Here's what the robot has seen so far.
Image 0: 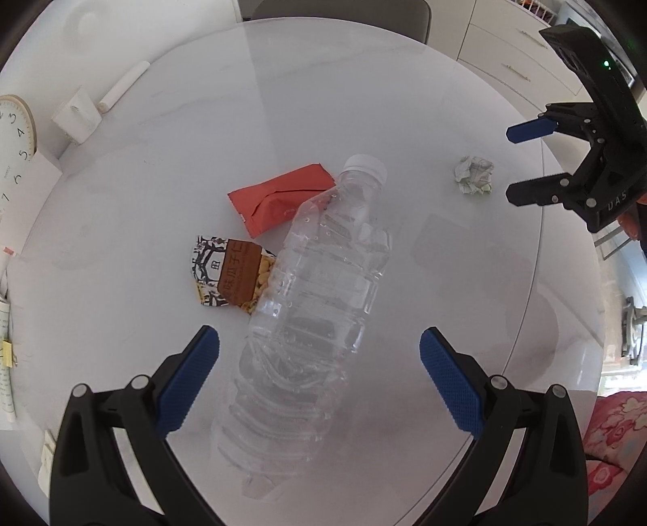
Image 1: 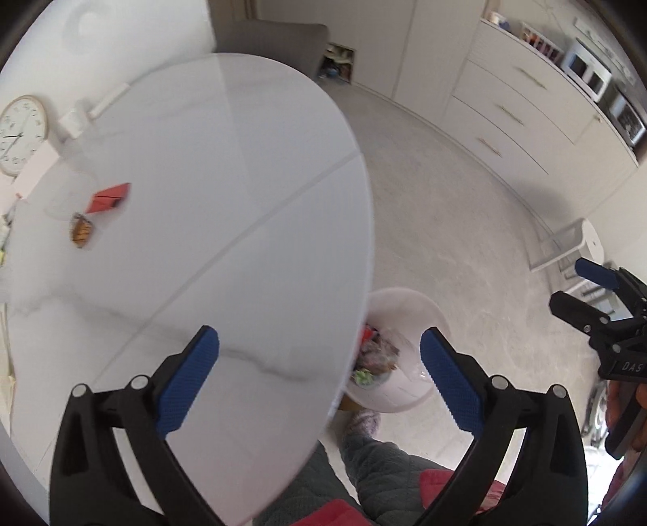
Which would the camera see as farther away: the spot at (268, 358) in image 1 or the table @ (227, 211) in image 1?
the table @ (227, 211) in image 1

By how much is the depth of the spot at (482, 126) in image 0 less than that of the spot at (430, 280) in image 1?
83.4 cm

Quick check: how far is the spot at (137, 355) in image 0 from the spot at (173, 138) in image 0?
23.4 cm

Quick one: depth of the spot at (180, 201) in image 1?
30.2 cm

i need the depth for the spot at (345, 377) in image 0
15.0 cm

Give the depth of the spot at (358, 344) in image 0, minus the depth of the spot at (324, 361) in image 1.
-9.1 cm

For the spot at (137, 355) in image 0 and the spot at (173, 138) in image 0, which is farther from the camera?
the spot at (173, 138) in image 0

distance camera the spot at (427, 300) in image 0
16.3 cm

